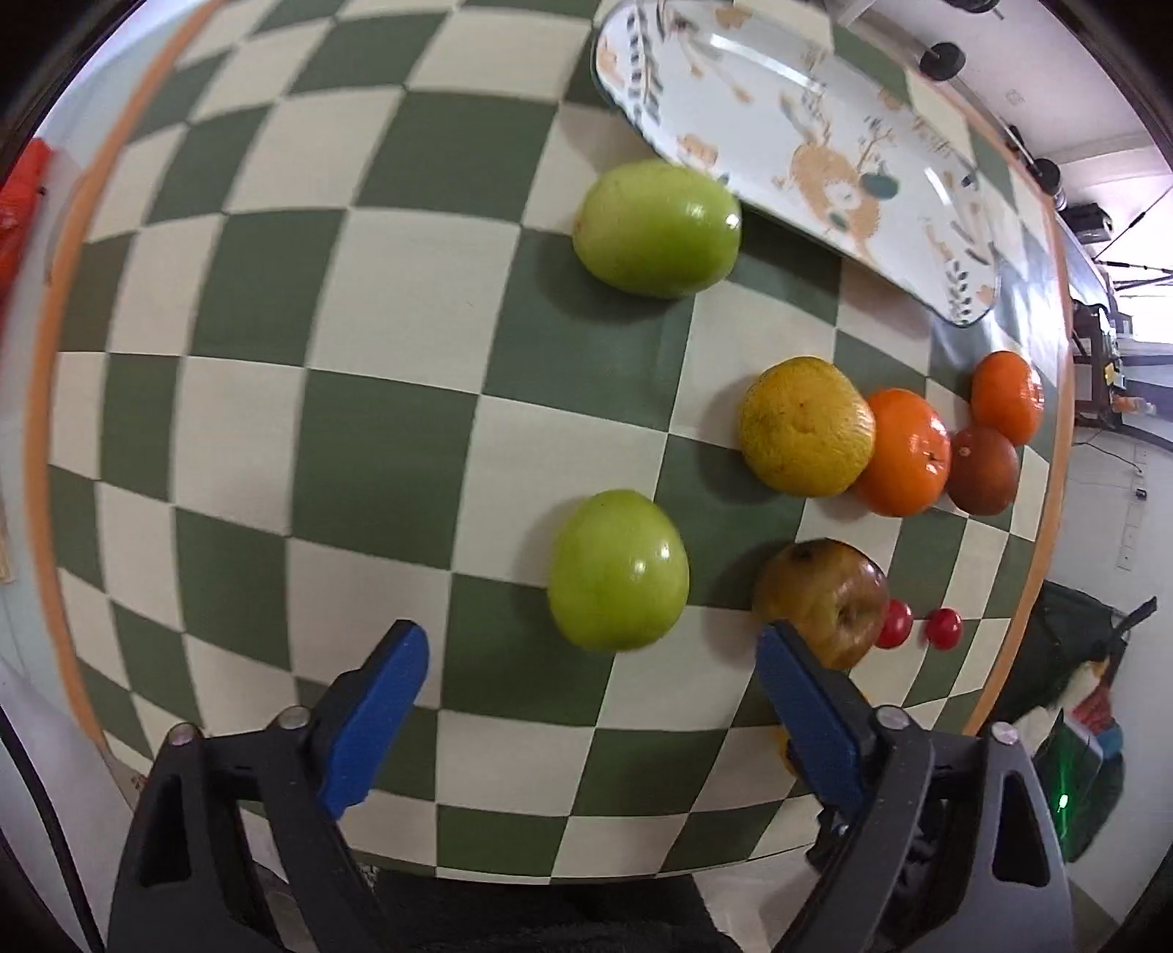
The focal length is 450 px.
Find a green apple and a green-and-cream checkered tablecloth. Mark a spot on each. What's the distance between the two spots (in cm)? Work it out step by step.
Green apple: pixel (620, 570), depth ≈ 15.2 cm
Green-and-cream checkered tablecloth: pixel (367, 440), depth ≈ 16.8 cm
Offset in the image plane ≈ 11.3 cm
Depth offset = 16.8 − 15.2 = 1.6 cm
Total distance = √(offset in the image plane² + depth offset²) = √(11.3² + 1.6²) = 11.4 cm
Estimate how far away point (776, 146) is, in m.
0.162
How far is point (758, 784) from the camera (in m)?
0.239
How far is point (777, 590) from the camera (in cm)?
16.9
